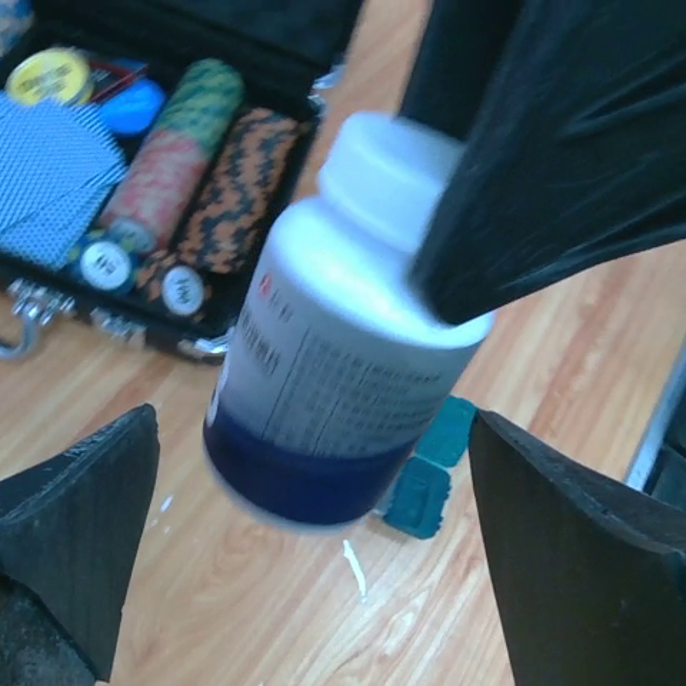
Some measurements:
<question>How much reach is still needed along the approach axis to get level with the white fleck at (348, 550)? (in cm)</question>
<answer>4.5 cm</answer>
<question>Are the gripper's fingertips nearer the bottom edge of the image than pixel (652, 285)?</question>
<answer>yep</answer>
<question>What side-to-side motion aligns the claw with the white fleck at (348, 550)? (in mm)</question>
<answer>right by 16 mm</answer>
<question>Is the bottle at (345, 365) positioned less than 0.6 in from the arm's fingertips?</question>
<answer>nope</answer>
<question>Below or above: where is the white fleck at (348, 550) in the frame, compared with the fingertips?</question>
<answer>below</answer>
